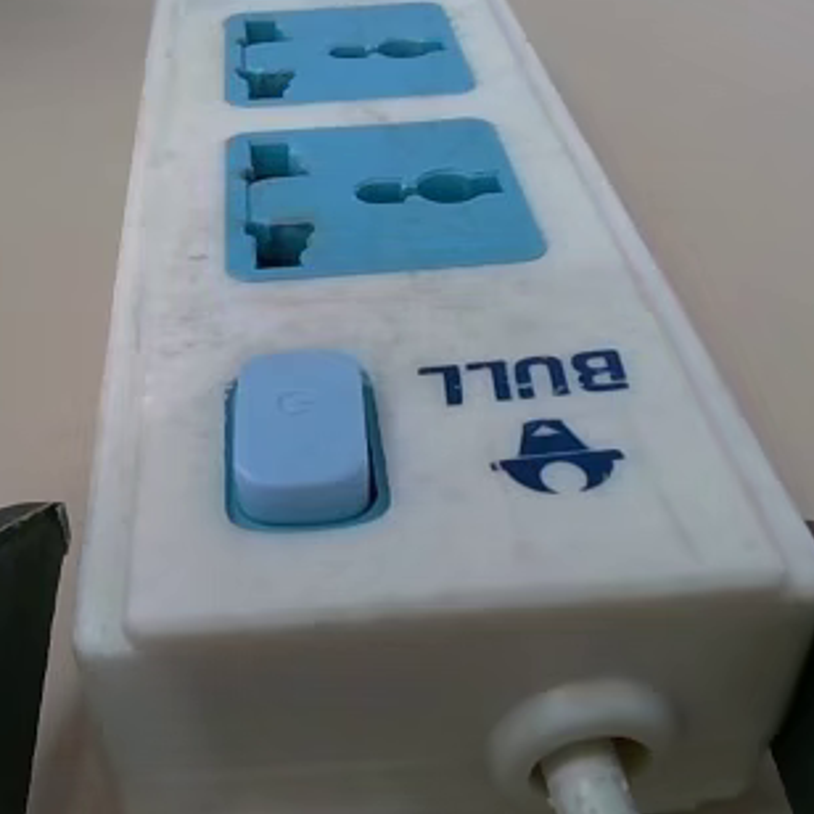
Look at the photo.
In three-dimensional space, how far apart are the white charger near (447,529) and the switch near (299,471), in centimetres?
Roughly 1.2 cm.
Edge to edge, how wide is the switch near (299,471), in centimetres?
Roughly 1.1 cm.
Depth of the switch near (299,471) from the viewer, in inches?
Roughly 3.1 in.
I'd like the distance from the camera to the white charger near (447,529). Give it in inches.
Roughly 3.1 in.
